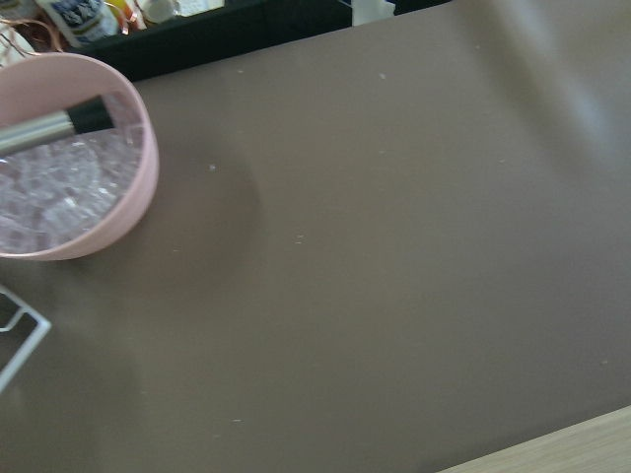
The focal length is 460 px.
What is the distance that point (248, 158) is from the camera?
1.634 ft

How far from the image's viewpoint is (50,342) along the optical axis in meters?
0.450

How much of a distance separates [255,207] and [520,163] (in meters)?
0.276

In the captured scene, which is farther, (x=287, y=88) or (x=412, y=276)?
(x=287, y=88)

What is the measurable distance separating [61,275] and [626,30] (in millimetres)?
669

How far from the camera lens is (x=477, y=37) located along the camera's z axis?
0.522 m

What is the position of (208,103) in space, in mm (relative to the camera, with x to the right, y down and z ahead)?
(-123, -154, 523)

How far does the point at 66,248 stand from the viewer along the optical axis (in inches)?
15.24

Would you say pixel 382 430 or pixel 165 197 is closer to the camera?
pixel 382 430

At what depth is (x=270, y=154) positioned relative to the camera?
498 millimetres

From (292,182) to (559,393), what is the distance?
1.049ft

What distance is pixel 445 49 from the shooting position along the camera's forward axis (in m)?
0.520

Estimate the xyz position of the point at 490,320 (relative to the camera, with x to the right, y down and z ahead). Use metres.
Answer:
(0.162, 0.076, 0.426)

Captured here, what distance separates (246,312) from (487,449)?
0.809 ft

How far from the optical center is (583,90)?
49.1 centimetres

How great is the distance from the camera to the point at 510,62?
509 millimetres

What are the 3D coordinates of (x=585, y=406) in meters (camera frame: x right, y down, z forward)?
(0.234, 0.146, 0.397)

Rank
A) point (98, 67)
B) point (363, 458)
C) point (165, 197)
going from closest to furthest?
point (363, 458) → point (98, 67) → point (165, 197)

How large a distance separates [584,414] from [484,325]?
109 mm

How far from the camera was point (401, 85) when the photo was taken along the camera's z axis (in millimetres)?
511

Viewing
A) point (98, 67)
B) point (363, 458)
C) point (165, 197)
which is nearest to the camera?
point (363, 458)

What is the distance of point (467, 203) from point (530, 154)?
0.087m

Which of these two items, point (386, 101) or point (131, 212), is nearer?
point (131, 212)
